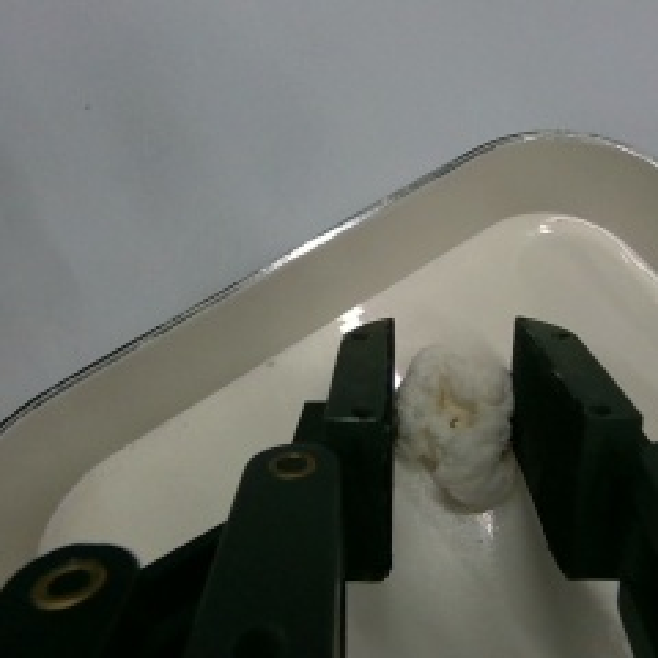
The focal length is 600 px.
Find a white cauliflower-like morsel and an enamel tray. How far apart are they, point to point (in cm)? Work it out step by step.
White cauliflower-like morsel: pixel (456, 398), depth ≈ 9.1 cm
Enamel tray: pixel (552, 231), depth ≈ 13.2 cm
Difference in the image plane ≈ 4.1 cm
Depth difference = 13.2 - 9.1 = 4.1 cm
Total distance = √(difference in the image plane² + depth difference²) = √(4.1² + 4.1²) = 5.8 cm
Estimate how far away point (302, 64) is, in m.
0.16
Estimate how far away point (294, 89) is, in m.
0.16
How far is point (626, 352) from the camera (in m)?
0.12
